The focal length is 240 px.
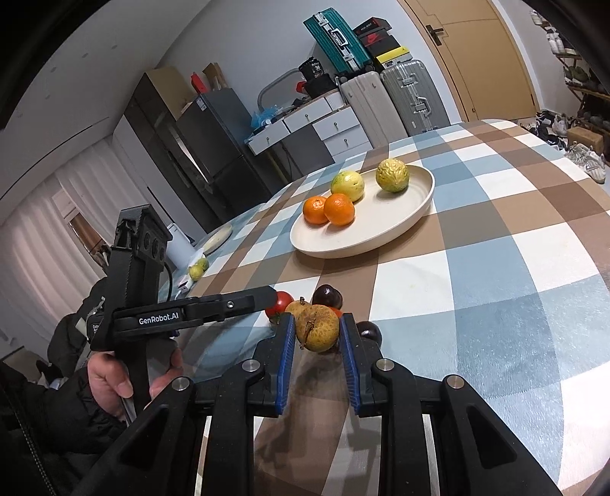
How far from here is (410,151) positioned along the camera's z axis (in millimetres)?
447

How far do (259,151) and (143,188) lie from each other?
8.197 feet

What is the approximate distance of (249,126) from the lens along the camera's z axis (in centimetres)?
233.1

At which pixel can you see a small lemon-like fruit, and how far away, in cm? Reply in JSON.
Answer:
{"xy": [198, 269], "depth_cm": 82.9}

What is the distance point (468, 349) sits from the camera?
11.9 cm

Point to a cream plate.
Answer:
(381,233)

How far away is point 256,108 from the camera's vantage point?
7.733 ft

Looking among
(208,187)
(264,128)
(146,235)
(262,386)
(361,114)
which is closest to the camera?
(262,386)

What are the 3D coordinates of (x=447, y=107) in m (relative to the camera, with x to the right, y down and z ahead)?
(1.420, -1.685, 1.808)

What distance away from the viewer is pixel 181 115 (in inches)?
80.65

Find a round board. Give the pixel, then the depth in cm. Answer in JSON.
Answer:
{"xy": [218, 236], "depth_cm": 111.8}

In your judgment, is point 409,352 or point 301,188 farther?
point 301,188

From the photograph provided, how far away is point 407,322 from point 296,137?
2.74 meters

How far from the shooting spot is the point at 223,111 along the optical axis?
2.02m

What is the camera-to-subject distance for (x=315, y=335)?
4.47 inches

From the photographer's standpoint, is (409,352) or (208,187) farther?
(208,187)

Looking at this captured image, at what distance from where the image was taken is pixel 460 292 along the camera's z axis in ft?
0.51

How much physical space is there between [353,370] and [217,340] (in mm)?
248

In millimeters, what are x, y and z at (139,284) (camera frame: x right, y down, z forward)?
(-140, 16, 146)

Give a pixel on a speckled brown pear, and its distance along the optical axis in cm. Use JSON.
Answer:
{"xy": [317, 328], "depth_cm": 11.5}

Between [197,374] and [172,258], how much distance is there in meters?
1.16
